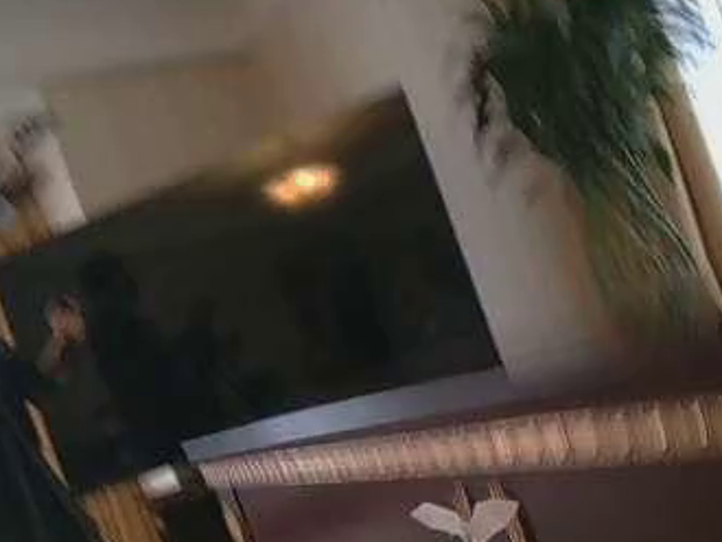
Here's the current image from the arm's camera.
What's the z-distance of the surface at (187, 18) from the camera? Roughly is fine. Tell me briefly. Answer: Looks like 3.7 metres.
Say the depth of the surface at (370, 254). Roughly is fine. Tell me briefly. Answer: The surface at (370, 254) sits about 2.9 metres away.
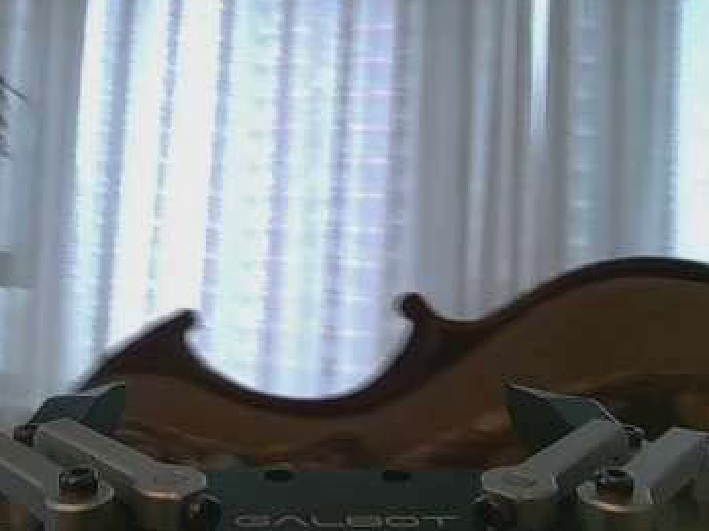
What's the z-distance of the surface at (21, 31) from the camera? Roughly is fine. Tell me briefly. Answer: Looks like 2.7 metres.
Say the depth of the surface at (352, 311). Roughly is fine. Tell me briefly. Answer: The surface at (352, 311) sits about 2.5 metres away.
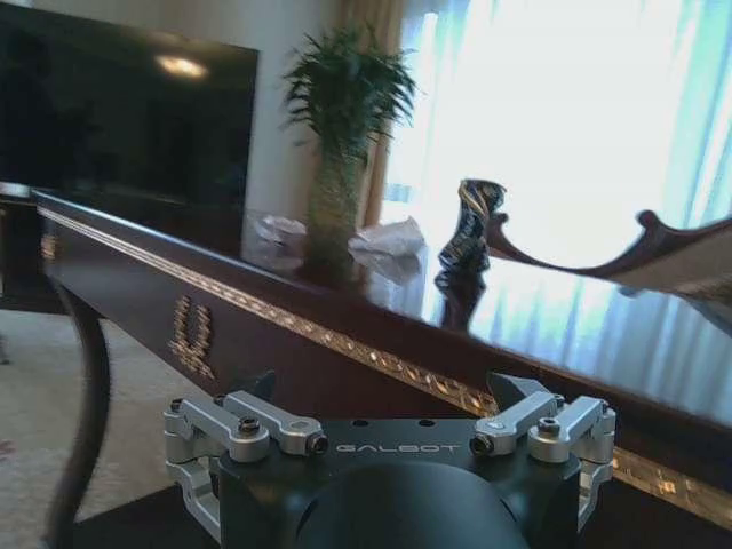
What's the z-distance of the surface at (402, 18) from the camera? Roughly is fine. Tell me briefly. Answer: Looks like 2.9 metres.
Say the depth of the surface at (212, 145). Roughly is fine. Tell me briefly. Answer: The surface at (212, 145) sits about 2.6 metres away.
